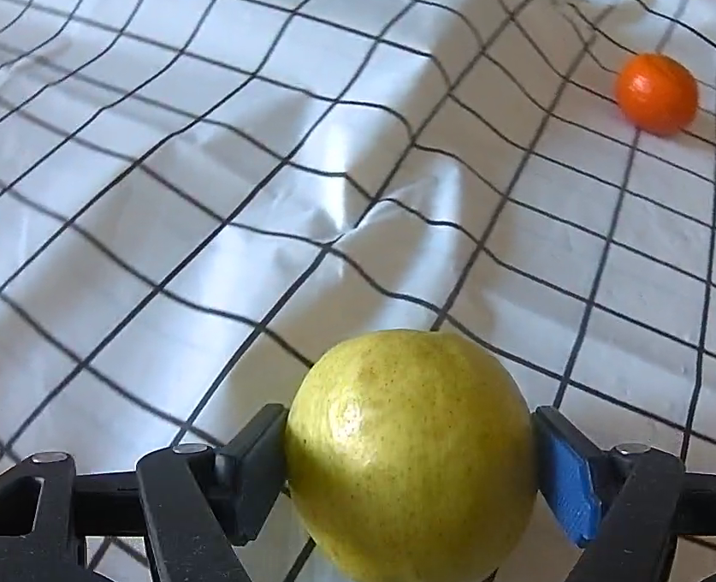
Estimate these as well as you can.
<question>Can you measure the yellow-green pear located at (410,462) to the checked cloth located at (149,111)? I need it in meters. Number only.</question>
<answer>0.225</answer>
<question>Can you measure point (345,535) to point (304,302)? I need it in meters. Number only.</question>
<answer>0.098</answer>
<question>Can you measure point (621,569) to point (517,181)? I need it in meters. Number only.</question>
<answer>0.227</answer>
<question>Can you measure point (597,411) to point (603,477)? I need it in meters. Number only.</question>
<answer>0.108</answer>
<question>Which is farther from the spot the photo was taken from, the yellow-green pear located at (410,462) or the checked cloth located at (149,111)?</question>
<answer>checked cloth</answer>
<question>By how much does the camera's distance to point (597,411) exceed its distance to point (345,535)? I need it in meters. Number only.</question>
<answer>0.080</answer>
